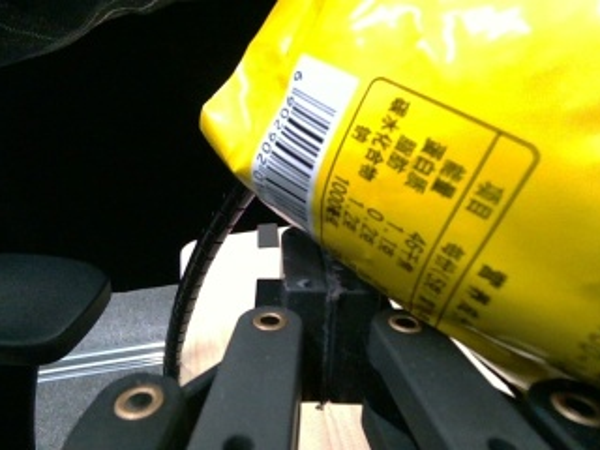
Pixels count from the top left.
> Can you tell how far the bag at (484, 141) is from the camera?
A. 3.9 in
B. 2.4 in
B
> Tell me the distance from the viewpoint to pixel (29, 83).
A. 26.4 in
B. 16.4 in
A
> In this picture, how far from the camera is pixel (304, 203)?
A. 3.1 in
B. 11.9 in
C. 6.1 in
A
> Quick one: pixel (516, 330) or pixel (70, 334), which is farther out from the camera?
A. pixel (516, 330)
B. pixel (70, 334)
B
